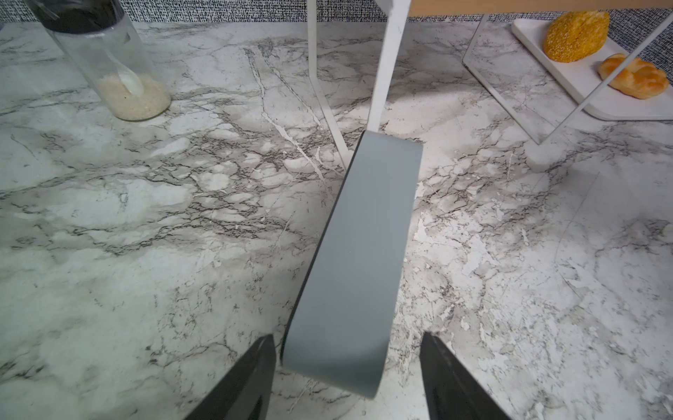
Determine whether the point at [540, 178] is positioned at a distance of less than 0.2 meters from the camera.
no
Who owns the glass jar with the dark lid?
I can't tell from the photo who owns it.
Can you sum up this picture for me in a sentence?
A plain grey block-shaped object lies on a marble-patterned surface between two dark gripper fingers, with a jar, a white-legged stand and a plate of bread-like items behind it.
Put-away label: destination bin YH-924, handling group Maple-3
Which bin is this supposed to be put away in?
Bin YH-924
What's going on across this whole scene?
Two dark gripper fingers reach in from the bottom, on either side of a long grey block resting on a white and grey marbled surface. Behind it stands something with thin white legs and a light brown top. A glass jar with pale contents sits at the upper left, and two bread-like items rest on a white plate at the upper right.
